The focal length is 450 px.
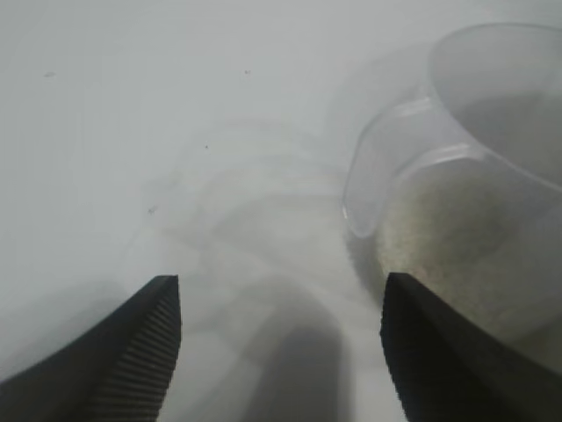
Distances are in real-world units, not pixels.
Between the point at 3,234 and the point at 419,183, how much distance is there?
15.9cm

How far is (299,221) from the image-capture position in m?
0.18

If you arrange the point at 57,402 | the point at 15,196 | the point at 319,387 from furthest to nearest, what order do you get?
the point at 15,196 > the point at 319,387 > the point at 57,402

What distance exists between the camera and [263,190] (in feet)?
0.62

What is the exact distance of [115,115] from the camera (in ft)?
0.70

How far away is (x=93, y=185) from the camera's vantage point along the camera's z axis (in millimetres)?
185

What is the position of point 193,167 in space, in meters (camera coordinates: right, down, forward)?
(-0.040, -0.014, 0.195)

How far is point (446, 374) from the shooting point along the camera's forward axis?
3.28 inches

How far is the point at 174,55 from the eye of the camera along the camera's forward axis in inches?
9.73

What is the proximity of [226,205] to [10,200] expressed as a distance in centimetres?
8.3

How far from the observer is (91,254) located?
0.537 feet

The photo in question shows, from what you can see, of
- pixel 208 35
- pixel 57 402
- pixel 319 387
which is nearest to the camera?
pixel 57 402

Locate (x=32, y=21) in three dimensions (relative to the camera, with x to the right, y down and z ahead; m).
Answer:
(-0.144, -0.100, 0.259)

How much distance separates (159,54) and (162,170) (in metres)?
0.09

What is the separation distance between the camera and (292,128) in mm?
214

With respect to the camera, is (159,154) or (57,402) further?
(159,154)

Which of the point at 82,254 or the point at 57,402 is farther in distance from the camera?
the point at 82,254

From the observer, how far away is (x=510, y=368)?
0.08 m

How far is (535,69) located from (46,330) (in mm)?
270

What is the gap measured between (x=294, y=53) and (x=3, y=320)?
0.19m

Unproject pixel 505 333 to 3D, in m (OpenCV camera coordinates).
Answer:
(0.072, 0.044, 0.150)

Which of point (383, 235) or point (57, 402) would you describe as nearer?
point (57, 402)
